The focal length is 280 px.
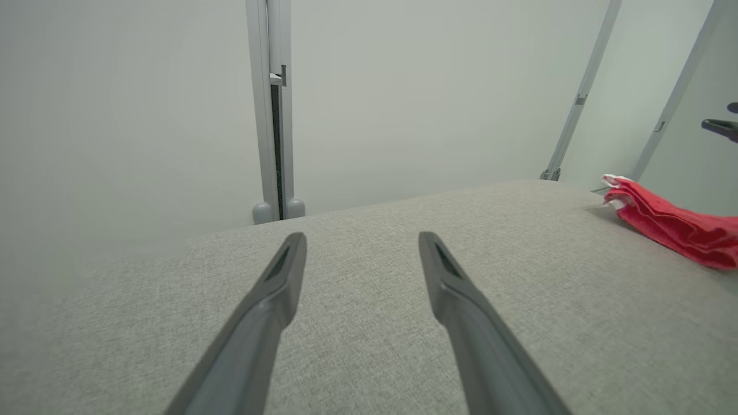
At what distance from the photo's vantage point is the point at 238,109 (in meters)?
0.492

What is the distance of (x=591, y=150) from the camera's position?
1150 mm

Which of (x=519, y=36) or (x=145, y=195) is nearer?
(x=145, y=195)

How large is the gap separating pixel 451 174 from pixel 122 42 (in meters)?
0.745

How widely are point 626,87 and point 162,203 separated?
154.7 centimetres

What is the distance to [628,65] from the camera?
3.227 ft

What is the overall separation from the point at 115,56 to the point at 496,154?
907 mm

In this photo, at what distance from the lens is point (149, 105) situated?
0.428 meters

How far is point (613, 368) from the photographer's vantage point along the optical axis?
157mm

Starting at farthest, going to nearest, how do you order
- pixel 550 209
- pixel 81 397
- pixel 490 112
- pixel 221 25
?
pixel 490 112 → pixel 221 25 → pixel 550 209 → pixel 81 397

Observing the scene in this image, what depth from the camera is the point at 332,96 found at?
56.0cm

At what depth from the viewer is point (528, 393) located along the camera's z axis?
2.06 inches

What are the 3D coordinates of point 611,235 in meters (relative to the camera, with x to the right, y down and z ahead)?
(0.279, 0.017, 0.317)

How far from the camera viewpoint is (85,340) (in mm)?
152

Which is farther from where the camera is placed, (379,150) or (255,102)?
(379,150)

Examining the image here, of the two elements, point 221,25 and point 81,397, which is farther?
point 221,25

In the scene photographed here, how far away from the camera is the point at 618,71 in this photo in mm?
971

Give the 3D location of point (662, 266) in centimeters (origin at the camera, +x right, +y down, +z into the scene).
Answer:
(28.7, 4.5, 26.4)

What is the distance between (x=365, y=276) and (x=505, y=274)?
114 millimetres

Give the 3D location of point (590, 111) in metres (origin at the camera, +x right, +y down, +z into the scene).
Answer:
(0.812, -0.398, 1.008)

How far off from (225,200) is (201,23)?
0.296 metres

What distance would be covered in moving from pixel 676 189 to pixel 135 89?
1411mm

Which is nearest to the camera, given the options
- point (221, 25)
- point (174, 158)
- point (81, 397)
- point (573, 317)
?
point (81, 397)
